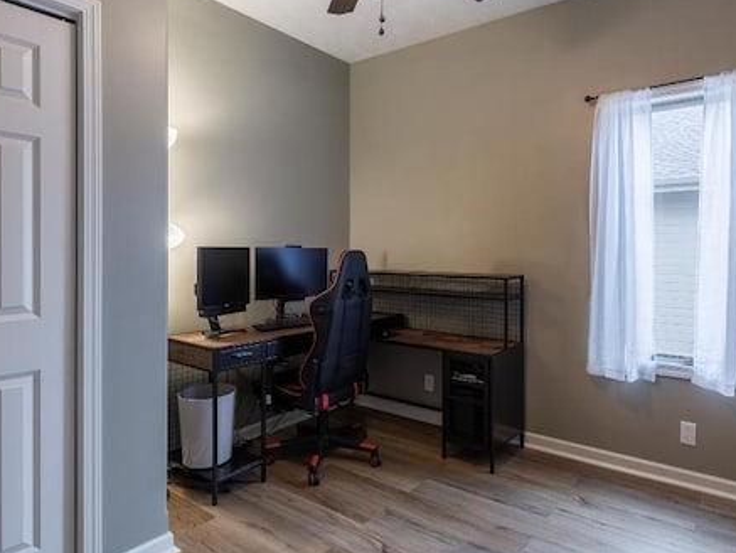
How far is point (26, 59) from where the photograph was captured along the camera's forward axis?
1767mm

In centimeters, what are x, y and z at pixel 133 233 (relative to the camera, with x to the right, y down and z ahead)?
(-92, -17, 201)

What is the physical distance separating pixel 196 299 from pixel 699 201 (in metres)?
2.85

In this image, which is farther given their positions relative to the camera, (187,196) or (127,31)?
(187,196)

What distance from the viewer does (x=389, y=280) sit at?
12.7ft

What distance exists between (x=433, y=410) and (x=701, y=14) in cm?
295

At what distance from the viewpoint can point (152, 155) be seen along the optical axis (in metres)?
2.05

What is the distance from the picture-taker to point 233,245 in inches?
130

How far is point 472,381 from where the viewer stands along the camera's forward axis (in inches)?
116

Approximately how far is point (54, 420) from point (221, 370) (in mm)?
793

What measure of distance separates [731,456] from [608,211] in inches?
55.5

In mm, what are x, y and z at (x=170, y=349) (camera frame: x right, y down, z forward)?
(-1053, 390, 2760)

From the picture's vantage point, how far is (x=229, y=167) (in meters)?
3.27

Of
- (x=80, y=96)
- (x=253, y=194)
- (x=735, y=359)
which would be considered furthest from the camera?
(x=253, y=194)

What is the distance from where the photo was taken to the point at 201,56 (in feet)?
10.1

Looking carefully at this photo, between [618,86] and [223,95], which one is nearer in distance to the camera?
[618,86]

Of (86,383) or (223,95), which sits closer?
(86,383)

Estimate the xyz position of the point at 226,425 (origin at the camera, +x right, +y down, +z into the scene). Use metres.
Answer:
(-0.75, 0.80, 2.74)

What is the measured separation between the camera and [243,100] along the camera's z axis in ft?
10.9

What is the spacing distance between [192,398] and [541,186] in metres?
2.41

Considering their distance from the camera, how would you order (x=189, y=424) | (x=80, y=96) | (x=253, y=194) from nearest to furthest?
(x=80, y=96), (x=189, y=424), (x=253, y=194)

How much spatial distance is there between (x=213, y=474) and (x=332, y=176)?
2348 mm

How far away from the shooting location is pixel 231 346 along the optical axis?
2.62 m
